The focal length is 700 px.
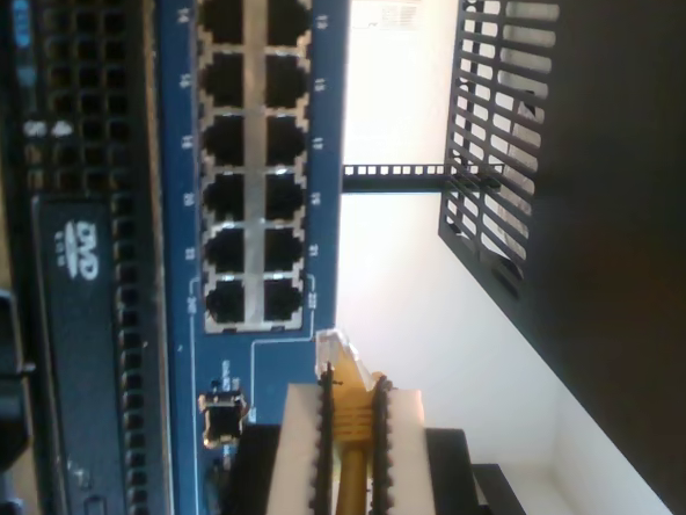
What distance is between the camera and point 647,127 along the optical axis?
30.7 cm

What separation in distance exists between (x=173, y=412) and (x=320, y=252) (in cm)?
5.8

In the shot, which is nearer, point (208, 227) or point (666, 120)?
point (208, 227)

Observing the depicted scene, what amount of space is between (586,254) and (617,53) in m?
0.10

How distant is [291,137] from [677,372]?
0.676ft

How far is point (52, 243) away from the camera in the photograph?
16.0cm

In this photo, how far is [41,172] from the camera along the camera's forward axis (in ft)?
0.51

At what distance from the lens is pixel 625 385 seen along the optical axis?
330 millimetres

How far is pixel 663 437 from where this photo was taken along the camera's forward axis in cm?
30.0

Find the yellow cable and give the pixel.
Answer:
[350, 483]

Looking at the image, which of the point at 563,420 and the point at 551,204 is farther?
the point at 563,420

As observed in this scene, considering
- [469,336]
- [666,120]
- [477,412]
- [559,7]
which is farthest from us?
[477,412]

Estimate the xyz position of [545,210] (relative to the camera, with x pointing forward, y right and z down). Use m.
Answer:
(0.414, 0.119, -0.028)

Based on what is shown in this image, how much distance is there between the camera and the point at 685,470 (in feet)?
0.94

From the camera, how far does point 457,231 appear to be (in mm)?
597

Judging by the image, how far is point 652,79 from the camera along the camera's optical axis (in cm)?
30.3

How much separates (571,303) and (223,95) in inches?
10.69

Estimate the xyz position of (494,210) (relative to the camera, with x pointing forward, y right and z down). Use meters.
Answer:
(0.501, 0.108, -0.034)

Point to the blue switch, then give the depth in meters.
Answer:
(174, 318), 0.181 meters
